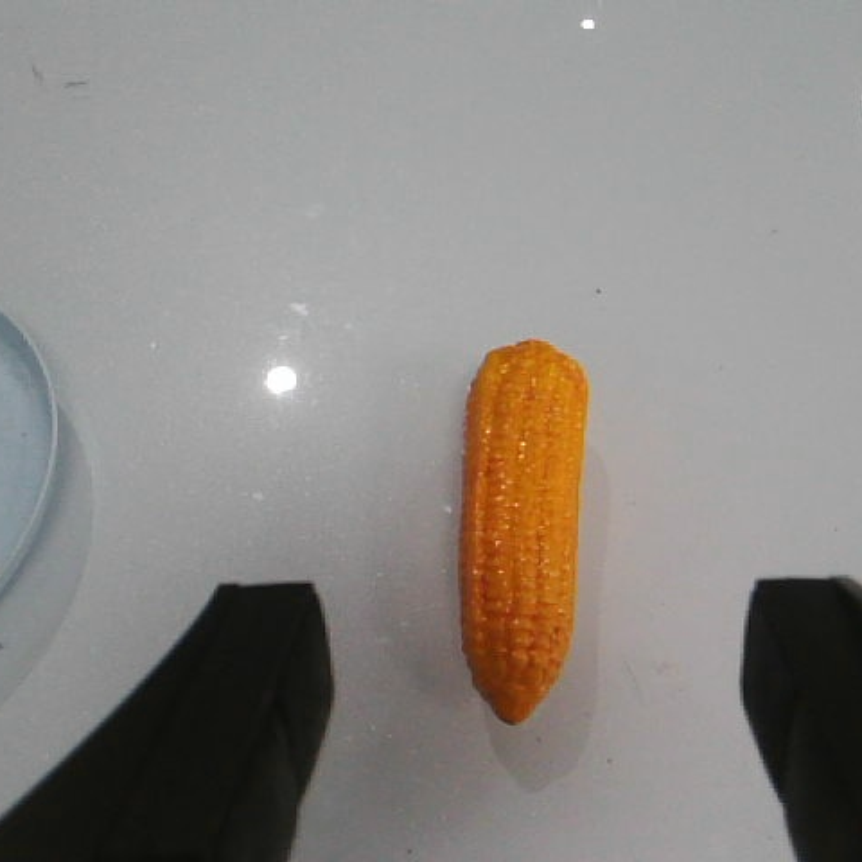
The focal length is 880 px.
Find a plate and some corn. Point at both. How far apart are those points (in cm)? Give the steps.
Plate: at (0, 394), depth: about 35.3 cm
Corn: at (527, 408), depth: about 31.4 cm
Offset across the image: about 20.8 cm
Depth offset = 35.3 - 31.4 = 3.9 cm
Total distance = sqrt(offset across the image^2 + depth offset^2) = sqrt(20.8^2 + 3.9^2) = 21.2 cm
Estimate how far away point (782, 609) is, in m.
0.10
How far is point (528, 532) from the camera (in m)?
0.29
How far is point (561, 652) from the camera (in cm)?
29.0
